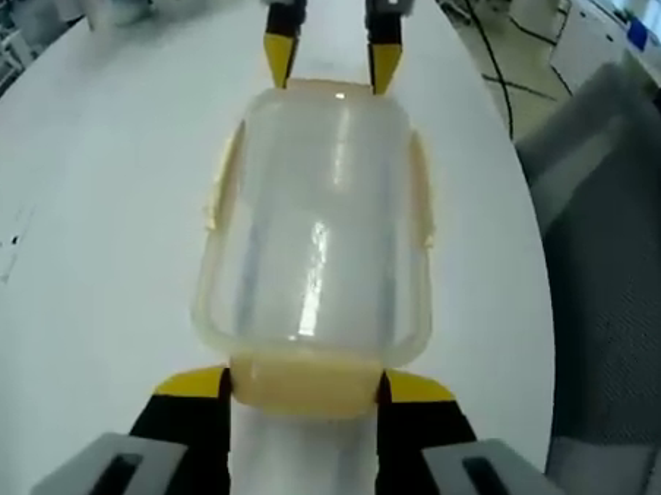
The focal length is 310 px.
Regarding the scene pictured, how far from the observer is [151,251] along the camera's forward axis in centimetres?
23.6

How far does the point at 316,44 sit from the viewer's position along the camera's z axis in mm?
382

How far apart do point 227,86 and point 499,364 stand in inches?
16.29

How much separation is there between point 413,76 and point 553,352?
0.359 metres

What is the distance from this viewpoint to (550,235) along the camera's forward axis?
11.15 inches

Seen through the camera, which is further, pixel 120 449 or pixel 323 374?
pixel 323 374

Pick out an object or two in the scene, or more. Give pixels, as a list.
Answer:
- container [313,232]

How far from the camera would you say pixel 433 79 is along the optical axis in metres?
0.354

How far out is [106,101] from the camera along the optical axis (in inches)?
13.15

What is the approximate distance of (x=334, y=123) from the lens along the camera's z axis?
21.9cm

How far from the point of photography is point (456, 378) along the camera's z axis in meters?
0.202

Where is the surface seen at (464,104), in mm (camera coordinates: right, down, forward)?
(173, -177, 335)

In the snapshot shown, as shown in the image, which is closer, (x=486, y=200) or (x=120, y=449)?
(x=120, y=449)

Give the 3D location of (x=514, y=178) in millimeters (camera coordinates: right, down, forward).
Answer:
(200, -70, 286)

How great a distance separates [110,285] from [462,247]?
0.308 metres

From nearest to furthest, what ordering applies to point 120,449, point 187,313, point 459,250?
point 120,449 → point 187,313 → point 459,250

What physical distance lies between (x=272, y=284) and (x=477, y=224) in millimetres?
190

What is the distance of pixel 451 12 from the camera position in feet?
7.901
